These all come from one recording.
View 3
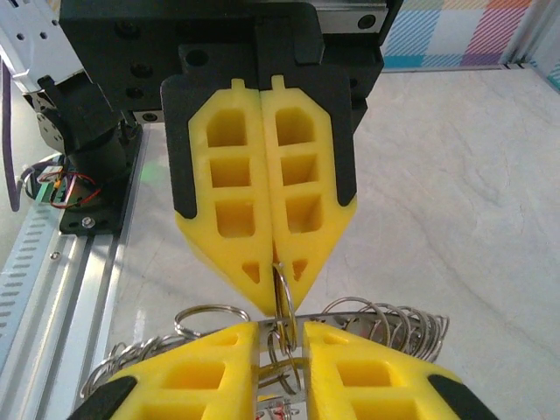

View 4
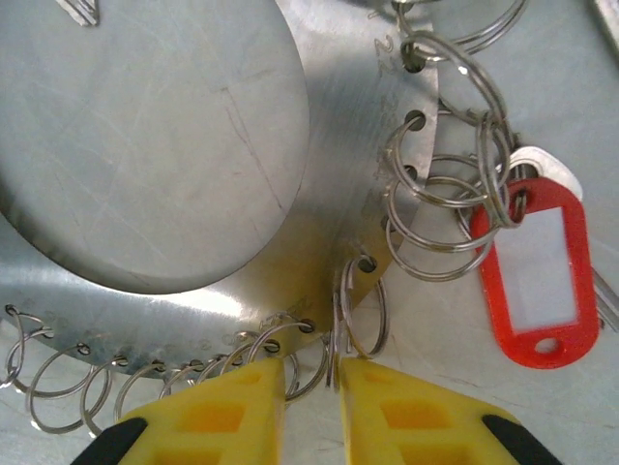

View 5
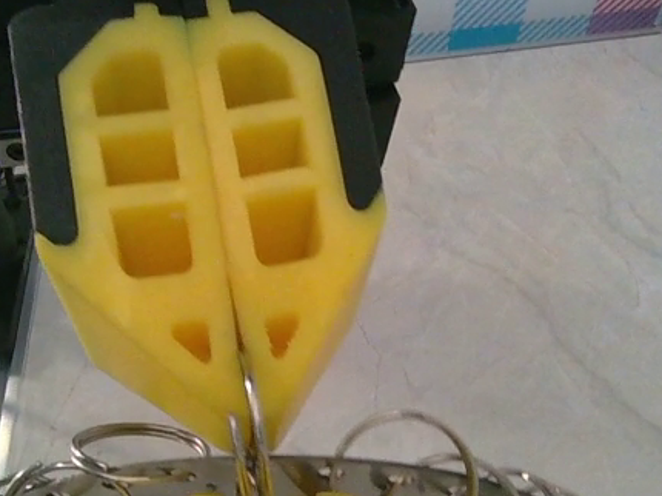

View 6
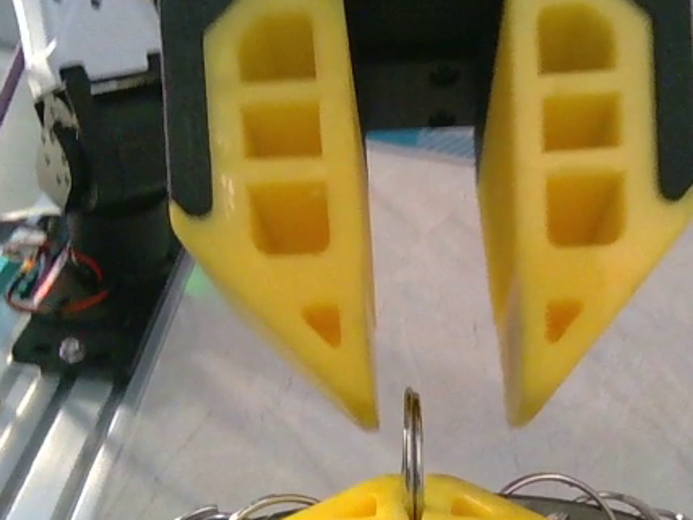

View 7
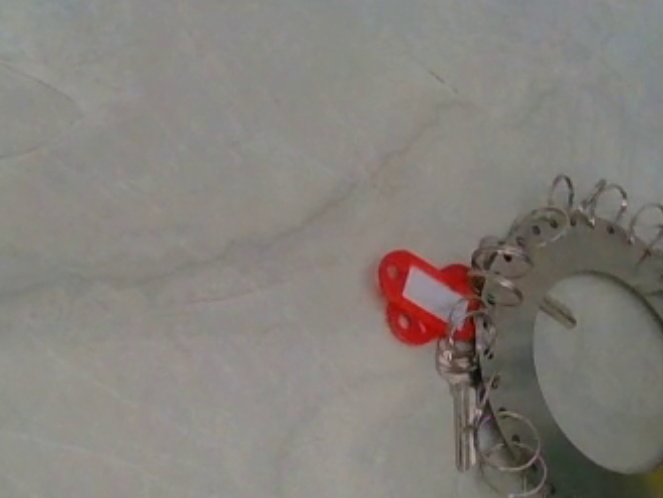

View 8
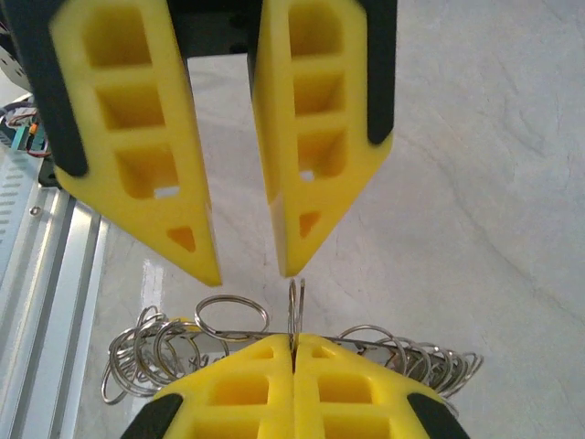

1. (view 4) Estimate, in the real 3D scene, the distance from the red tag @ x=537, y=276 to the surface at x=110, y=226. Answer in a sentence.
The vector from the red tag @ x=537, y=276 to the surface at x=110, y=226 has a length of 0.108 m.
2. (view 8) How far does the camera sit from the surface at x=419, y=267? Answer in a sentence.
From the lens, the surface at x=419, y=267 is about 0.333 m away.
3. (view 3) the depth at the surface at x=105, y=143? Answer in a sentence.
The surface at x=105, y=143 is at a depth of 0.396 m.
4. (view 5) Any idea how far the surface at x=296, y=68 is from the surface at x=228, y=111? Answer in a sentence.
The estimated distance from the surface at x=228, y=111 to the surface at x=296, y=68 is 0.013 m.
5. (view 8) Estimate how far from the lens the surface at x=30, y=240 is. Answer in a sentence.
The surface at x=30, y=240 sits 0.343 m from the camera.
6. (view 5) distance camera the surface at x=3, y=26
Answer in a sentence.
By my estimate, the surface at x=3, y=26 is 0.105 m from the camera.
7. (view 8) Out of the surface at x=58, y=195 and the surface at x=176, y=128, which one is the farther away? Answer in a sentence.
Of the surface at x=58, y=195 and the surface at x=176, y=128, the more distant from the viewpoint is the surface at x=58, y=195.
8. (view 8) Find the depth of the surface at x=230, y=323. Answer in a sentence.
The surface at x=230, y=323 has a depth from the camera of 0.308 m.
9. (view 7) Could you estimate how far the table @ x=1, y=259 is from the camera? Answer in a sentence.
The camera sees the table @ x=1, y=259 at a depth of 0.236 m.
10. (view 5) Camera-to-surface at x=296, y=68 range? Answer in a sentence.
The surface at x=296, y=68 lies at roughly 0.092 m from the camera.
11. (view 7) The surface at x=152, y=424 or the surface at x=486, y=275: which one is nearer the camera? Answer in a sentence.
The surface at x=152, y=424 and the surface at x=486, y=275 differ in depth, and the closer of them is the surface at x=152, y=424.
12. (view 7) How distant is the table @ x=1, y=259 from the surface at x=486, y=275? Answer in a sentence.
distance from the surface at x=486, y=275 to the table @ x=1, y=259 is roughly 0.184 m
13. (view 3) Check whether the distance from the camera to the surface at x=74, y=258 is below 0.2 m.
No
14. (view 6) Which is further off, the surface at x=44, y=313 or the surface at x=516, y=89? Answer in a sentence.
Of the pair the surface at x=44, y=313 and the surface at x=516, y=89, the one farther out is the surface at x=44, y=313.
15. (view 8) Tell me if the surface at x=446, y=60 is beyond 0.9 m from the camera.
No
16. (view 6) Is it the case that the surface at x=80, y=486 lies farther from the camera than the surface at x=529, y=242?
Yes
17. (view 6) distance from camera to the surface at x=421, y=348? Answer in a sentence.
The picture puts the surface at x=421, y=348 at a depth of 0.446 m.
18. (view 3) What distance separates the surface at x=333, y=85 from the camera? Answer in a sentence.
The distance from the camera to the surface at x=333, y=85 comes out to 0.097 m.
